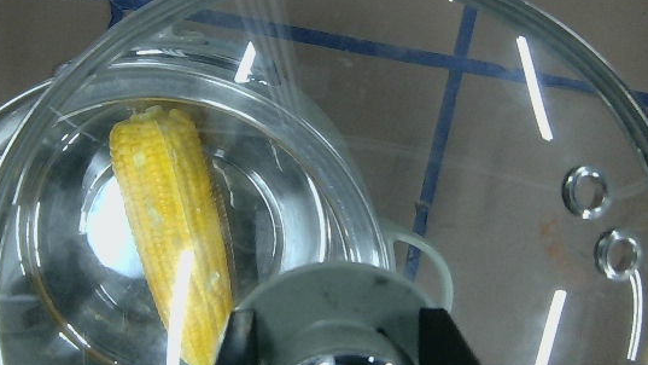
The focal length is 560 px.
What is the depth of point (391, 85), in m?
0.402
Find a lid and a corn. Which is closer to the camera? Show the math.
Lid: pixel (310, 68), depth ~ 39.9 cm
Corn: pixel (157, 158), depth ~ 30.8 cm
Comparison: 30.8 < 39.9
Closer to the camera: corn
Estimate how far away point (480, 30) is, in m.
0.398
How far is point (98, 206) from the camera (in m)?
0.312
